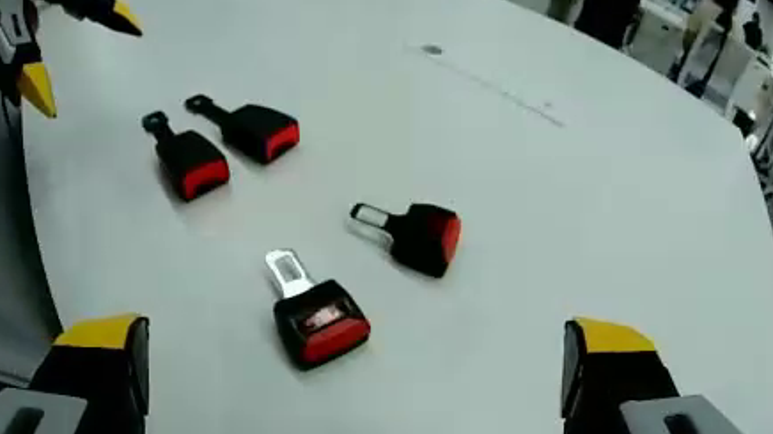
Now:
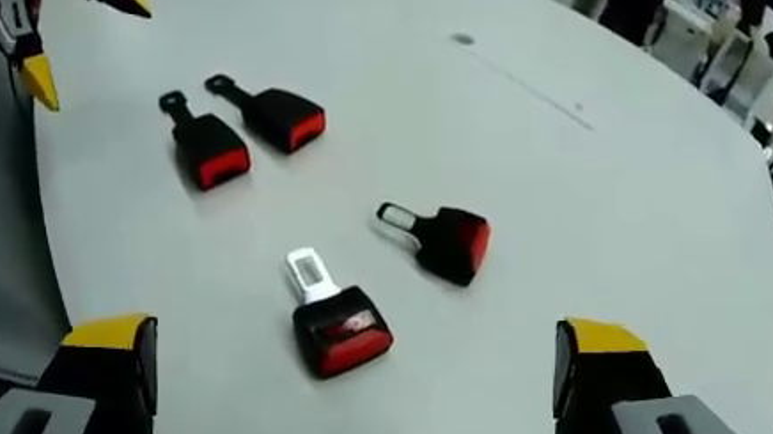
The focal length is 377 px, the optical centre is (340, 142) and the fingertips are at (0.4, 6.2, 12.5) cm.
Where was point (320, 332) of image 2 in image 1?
[299, 324]
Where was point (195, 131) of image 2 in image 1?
[177, 147]
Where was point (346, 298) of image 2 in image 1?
[324, 292]
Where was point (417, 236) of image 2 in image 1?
[390, 232]
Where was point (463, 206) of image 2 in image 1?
[433, 202]
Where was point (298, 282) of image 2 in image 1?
[277, 279]
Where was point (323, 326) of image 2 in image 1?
[303, 319]
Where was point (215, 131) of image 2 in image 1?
[196, 146]
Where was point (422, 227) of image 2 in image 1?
[395, 224]
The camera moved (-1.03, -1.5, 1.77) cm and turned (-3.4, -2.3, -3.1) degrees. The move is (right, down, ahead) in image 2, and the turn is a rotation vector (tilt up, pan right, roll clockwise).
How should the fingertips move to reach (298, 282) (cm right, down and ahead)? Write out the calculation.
Same point in image 1: (277, 279)
Lens distortion: small
With the camera's turn undone = (277, 279) rotated by (3.4, 2.3, 3.1) degrees = (287, 250)
Shift in y = 250 − 282 = -32 px
Pixels from centre = 250 − 142 = 108 px
Depth = (focal length × move down − pixels from centre × move ahead) / shift = (377 × (-1.5) − 108 × 1.77) / (-32) = (-565.5 − 191.16) / (-32) = -756.66 / (-32) = 23.6 cm
Right of the camera ≈ -2.8 cm
Down from the camera ≈ 9.3 cm
From the fingertips = (right, down, depth) − fingertips = (-2.8, 9.3, 23.6) − (0.4, 6.2, 12.5) = (-3.2, 3.1, 11.1) cm
Between the fingers? no
